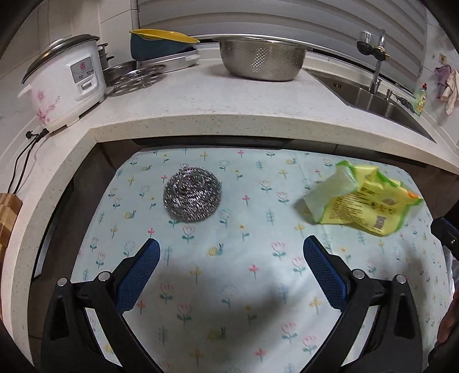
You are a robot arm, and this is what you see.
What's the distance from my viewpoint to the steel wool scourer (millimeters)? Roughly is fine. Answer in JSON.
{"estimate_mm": 207}
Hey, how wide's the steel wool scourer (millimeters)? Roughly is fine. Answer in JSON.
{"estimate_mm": 75}
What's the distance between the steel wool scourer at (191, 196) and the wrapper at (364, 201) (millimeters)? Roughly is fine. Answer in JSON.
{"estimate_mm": 217}
